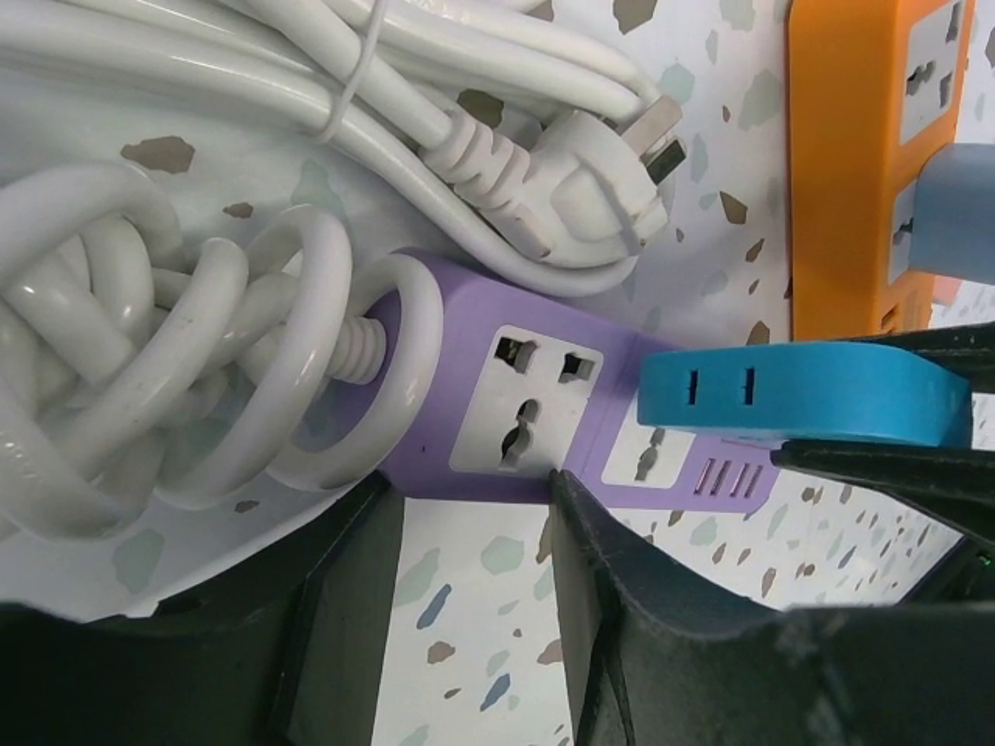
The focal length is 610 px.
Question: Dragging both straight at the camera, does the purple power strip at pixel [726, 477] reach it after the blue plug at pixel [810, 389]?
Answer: Yes

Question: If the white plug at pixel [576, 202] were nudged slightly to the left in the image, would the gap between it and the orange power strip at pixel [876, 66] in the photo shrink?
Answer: No

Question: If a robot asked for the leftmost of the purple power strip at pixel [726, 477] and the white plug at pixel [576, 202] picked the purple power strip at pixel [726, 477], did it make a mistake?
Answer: Yes

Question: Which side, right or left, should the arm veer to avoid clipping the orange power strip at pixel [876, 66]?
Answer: Left

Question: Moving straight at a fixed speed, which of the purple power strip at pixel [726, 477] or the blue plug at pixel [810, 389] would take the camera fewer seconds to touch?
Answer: The blue plug

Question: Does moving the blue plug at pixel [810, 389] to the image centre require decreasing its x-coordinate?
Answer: Yes

